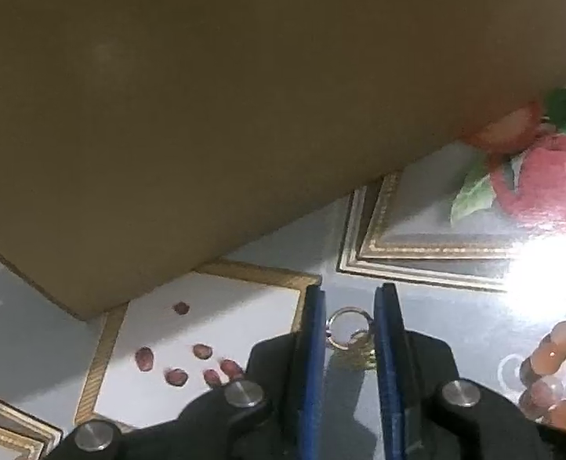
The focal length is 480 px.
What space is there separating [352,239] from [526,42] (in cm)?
8.7

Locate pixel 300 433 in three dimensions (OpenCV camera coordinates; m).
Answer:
(0.002, 0.033, 0.073)

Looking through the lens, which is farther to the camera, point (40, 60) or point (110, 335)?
point (110, 335)

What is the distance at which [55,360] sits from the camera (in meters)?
0.149

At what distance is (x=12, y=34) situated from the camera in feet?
0.221

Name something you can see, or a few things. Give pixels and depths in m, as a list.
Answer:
- open cardboard box (263, 36): 0.092 m
- table (499, 255): 0.145 m

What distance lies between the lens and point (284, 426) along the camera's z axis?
76mm

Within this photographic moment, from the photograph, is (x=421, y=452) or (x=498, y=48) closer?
(x=421, y=452)

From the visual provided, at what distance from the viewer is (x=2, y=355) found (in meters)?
0.152

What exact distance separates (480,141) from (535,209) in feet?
0.112

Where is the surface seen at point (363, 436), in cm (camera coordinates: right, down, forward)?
(2.1, 5.8, 12.6)

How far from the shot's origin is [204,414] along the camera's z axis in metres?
0.074

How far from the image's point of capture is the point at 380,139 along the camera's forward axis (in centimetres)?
14.3

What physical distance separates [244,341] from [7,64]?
4.03 inches

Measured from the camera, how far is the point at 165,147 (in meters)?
0.107

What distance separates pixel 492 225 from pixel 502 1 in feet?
0.243

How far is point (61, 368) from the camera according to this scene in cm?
14.7

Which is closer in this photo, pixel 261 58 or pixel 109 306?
pixel 261 58
